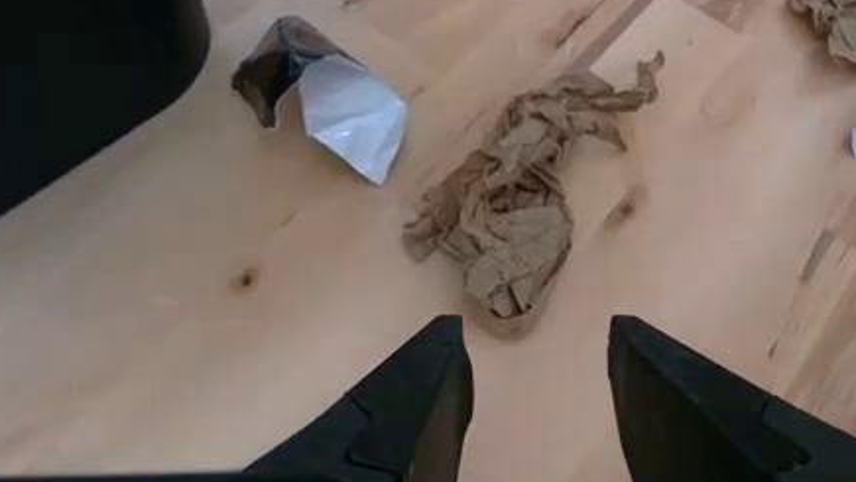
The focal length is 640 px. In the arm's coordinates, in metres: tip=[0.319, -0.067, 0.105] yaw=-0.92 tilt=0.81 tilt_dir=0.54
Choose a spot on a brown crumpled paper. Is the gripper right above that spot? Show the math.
Brown crumpled paper: at (508, 213)
Spot straight below the gripper: (475, 446)
Offset right in the picture ≈ 0.008 m
Offset up in the picture ≈ 0.075 m
Picture right, in the arm's axes = (cos(yaw), sin(yaw)) = (cos(-0.92), sin(-0.92)) = (0.606, -0.796)
Picture up, in the arm's axes = (-sin(yaw), cos(yaw)) = (0.796, 0.606)
Move = offset right · picture right + offset up · picture up = 0.008 · (0.606, -0.796) + 0.075 · (0.796, 0.606) = (0.065, 0.039) m
Goal = tip + move = (0.319, -0.067) + (0.065, 0.039) = (0.384, -0.028) m
Length of the move = √(0.065² + 0.039²) = 0.076 m
Lined up (within 0.02 m)? 0.076 ≥ 0.02, so no
